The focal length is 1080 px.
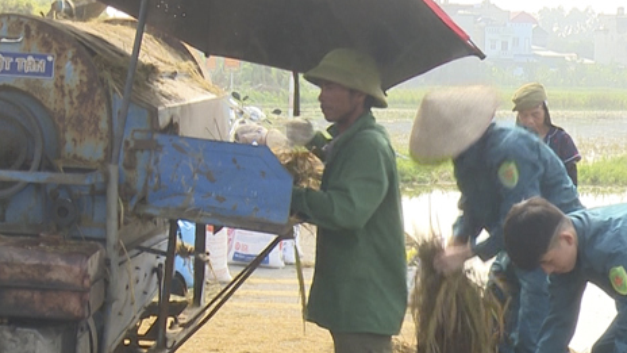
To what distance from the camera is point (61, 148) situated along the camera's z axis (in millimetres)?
4041

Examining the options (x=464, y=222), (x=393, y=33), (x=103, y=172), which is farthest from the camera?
(x=464, y=222)

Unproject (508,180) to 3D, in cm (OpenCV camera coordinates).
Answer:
(95, 2, 537)

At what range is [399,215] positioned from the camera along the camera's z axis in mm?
4409

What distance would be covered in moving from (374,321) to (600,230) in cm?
95

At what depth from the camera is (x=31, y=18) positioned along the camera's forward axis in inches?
157

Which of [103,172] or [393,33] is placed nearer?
[103,172]

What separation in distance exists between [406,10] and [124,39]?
5.31ft

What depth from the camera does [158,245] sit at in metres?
5.62

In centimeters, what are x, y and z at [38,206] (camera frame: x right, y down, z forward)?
(-105, 11, 405)

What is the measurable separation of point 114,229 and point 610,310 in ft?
24.1

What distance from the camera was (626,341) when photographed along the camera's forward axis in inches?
162

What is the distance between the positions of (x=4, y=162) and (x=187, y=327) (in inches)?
67.6

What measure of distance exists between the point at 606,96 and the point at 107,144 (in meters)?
52.3

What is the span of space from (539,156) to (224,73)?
45.1 meters

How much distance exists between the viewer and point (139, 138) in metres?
4.01

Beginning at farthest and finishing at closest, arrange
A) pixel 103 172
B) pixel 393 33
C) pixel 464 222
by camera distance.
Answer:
pixel 464 222
pixel 393 33
pixel 103 172

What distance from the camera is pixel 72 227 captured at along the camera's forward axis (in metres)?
3.99

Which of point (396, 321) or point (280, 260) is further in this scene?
point (280, 260)

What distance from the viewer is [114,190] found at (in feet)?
12.7

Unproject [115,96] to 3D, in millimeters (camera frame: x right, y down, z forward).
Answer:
(-739, -298, 3996)

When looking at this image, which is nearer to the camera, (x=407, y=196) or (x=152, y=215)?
(x=152, y=215)

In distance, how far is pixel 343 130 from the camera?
4.49 meters
